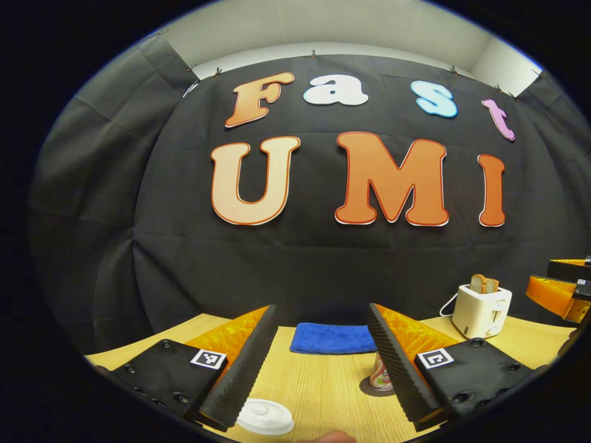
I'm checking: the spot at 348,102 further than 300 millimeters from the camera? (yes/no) yes
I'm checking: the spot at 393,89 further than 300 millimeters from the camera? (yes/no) yes
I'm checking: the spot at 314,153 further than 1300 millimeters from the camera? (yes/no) no
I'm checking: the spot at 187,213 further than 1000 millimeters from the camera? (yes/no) no
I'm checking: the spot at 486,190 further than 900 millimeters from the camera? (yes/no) no
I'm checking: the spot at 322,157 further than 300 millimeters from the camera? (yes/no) yes
